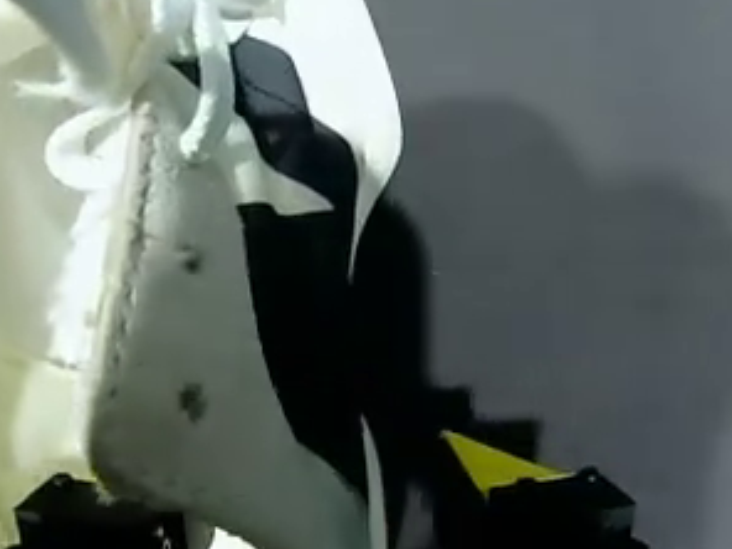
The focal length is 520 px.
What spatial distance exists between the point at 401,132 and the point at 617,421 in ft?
0.382

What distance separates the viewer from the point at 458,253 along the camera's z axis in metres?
0.155

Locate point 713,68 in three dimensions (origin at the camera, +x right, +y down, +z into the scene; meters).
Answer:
(0.132, -0.074, 0.154)

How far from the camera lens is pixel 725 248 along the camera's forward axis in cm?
15.4

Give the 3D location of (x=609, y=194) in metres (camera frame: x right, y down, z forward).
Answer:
(0.078, -0.025, 0.154)

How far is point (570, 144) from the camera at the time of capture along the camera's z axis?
15.4 cm

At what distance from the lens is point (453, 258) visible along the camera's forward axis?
0.155 meters

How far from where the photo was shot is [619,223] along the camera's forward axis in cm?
15.4

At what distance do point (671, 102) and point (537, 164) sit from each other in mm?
60

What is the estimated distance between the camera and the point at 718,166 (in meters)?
0.154

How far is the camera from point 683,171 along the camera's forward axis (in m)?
0.154

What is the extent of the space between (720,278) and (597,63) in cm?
8.6

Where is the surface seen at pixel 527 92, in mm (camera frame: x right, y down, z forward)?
(52, -57, 154)

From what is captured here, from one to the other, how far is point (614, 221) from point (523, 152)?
37mm

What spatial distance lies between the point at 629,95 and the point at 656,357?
0.088m

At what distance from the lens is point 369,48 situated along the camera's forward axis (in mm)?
151

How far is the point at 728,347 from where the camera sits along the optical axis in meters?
0.154

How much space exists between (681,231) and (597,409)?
0.065 metres
